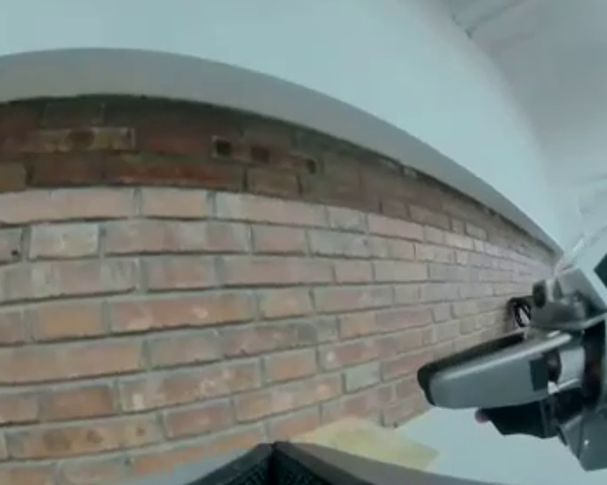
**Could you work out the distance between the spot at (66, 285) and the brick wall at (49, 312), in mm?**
Approx. 47 millimetres.

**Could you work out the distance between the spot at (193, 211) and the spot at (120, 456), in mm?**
Approx. 416 millimetres.

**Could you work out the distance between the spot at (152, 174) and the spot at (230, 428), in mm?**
Approx. 450 millimetres.

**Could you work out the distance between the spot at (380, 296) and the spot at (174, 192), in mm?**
Approx. 489 millimetres.

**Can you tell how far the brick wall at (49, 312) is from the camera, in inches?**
Approx. 10.4 inches.

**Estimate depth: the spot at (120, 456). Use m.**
Approx. 0.244 metres.

